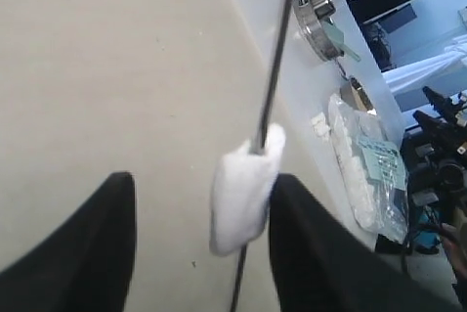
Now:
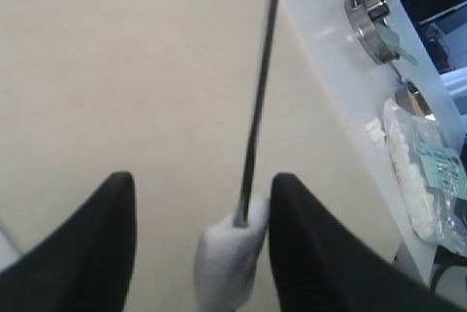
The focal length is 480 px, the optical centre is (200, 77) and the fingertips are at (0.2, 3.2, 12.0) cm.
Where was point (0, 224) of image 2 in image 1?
out of view
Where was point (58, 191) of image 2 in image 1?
[12, 194]
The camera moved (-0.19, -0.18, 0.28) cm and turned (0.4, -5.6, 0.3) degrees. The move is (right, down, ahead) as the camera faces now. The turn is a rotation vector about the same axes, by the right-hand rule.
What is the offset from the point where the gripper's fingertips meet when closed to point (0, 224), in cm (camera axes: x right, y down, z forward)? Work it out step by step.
In image 1: out of view, so can't triangulate
Depth by eye ≈ 28.5 cm
Right of the camera ≈ -11.7 cm
Down from the camera ≈ 8.6 cm
From the fingertips = (right, down, depth) - fingertips = (-11.7, 8.6, 28.5) - (0.2, 3.2, 12.0) = (-11.9, 5.4, 16.5) cm
Between the fingers? no
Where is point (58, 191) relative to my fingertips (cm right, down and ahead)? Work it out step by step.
In image 1: (12, 194)
Lens distortion: small
Corrected for the turn = (12, 194) rotated by (-0.4, 5.6, -0.3) degrees = (65, 195)
Parallax in x = 65 - 58 = 7 px, too small to triangulate
Depth by eye ≈ 32.8 cm
Right of the camera = (x - centre x) * depth / focal length = (58 - 200) * 32.8 / 480 = -9.7 cm
Down from the camera = (y - centre y) * depth / focal length = (191 - 77) * 32.8 / 480 = 7.8 cm
From the fingertips = (right, down, depth) - fingertips = (-9.7, 7.8, 32.8) - (0.2, 3.2, 12.0) = (-9.9, 4.6, 20.8) cm
Between the fingers? no
